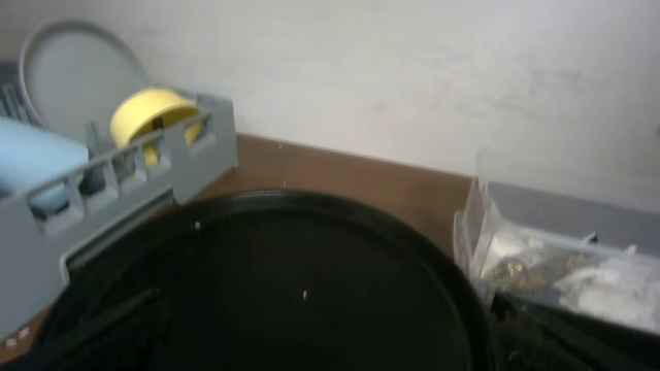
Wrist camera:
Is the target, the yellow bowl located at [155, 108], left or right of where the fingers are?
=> Left.
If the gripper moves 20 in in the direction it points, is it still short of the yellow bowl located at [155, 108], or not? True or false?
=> False.
